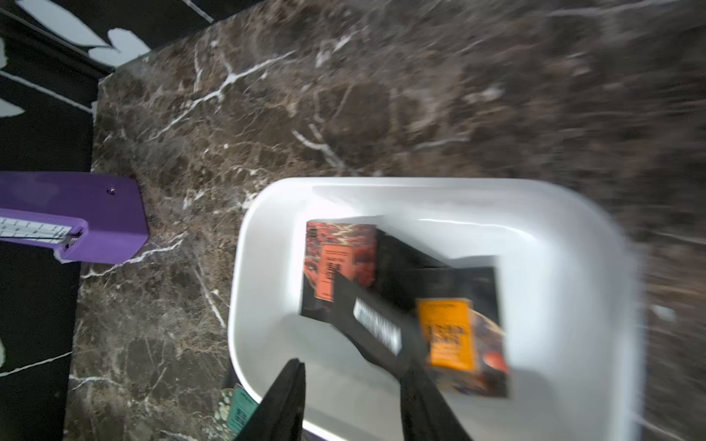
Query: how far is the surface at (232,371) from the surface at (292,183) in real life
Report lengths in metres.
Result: 0.228 meters.
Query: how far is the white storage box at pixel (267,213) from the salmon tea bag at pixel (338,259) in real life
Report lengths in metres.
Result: 0.073 meters.
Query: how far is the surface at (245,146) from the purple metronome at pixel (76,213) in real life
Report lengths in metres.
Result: 0.226 meters.
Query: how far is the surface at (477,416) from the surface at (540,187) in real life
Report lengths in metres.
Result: 0.152 meters.
